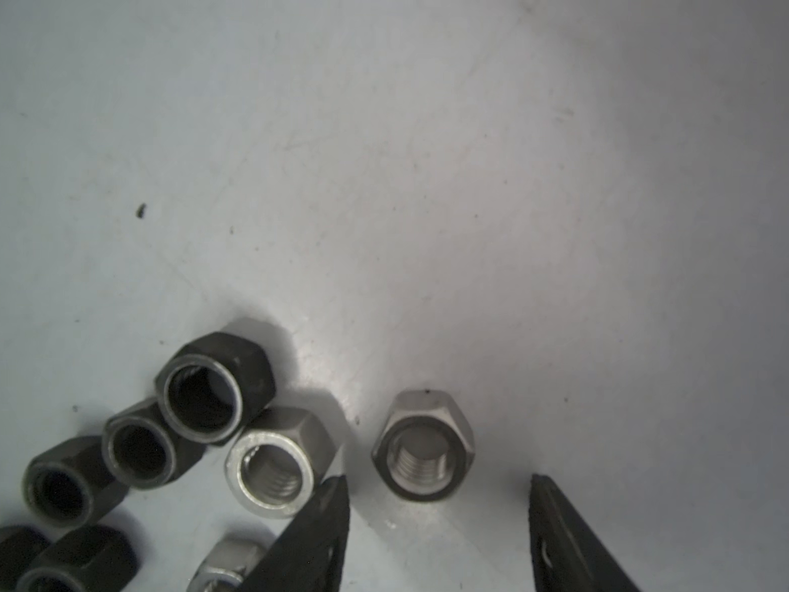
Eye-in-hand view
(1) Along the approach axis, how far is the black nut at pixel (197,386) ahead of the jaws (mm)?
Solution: About 9 mm, forward only.
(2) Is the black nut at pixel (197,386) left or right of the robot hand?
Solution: Left, that's it.
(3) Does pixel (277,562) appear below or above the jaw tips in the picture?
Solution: In the picture, pixel (277,562) is below the jaw tips.
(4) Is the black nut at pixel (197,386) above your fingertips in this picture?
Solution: Yes.
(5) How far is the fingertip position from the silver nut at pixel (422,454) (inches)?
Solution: The fingertips are 0.5 in from the silver nut at pixel (422,454).
